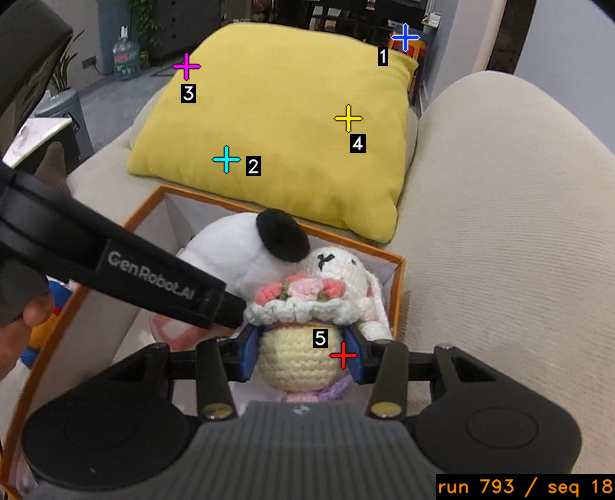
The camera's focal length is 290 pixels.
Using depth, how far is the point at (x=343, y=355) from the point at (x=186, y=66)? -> Around 55.0 centimeters.
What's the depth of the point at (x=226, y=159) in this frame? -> Depth: 36.0 centimeters.
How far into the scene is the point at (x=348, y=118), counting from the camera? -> It's about 36.7 centimeters away.
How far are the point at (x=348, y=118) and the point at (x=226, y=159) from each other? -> The distance is about 17.7 centimeters.
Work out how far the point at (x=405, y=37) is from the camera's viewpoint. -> I'd say 175.3 centimeters.
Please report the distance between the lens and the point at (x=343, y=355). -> It's about 11.6 centimeters away.
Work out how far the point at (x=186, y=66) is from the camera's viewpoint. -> It's about 40.5 centimeters away.
